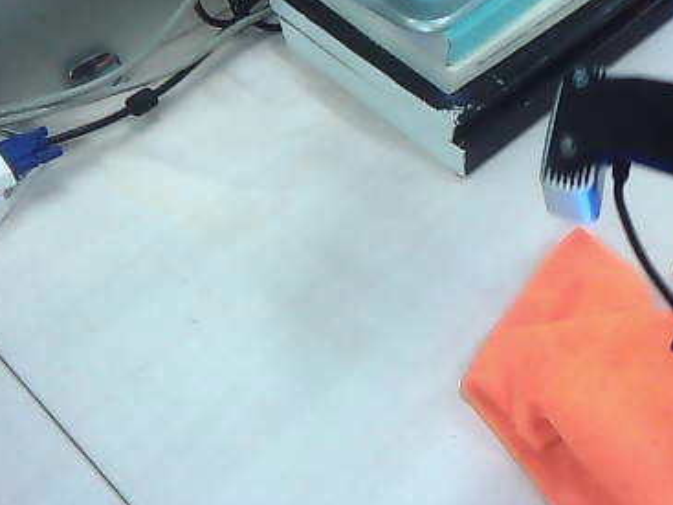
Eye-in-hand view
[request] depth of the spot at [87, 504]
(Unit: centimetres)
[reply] 49.3
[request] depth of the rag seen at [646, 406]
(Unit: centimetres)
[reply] 50.6
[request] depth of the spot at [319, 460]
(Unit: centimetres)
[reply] 50.1
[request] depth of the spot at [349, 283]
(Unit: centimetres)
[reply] 57.4
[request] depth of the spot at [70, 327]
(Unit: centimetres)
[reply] 56.2
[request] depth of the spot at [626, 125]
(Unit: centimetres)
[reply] 31.4
